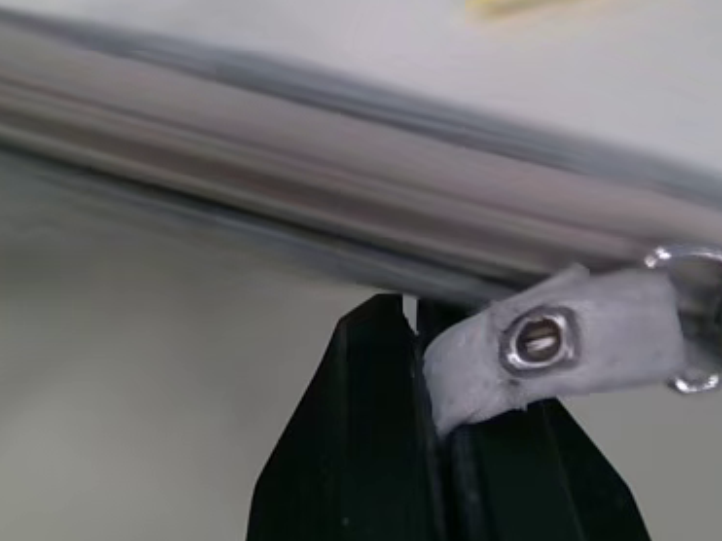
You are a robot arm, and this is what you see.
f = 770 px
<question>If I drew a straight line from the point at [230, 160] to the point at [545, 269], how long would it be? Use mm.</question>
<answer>34mm</answer>
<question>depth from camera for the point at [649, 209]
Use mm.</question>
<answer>80mm</answer>
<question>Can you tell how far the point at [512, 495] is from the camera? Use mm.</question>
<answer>63mm</answer>
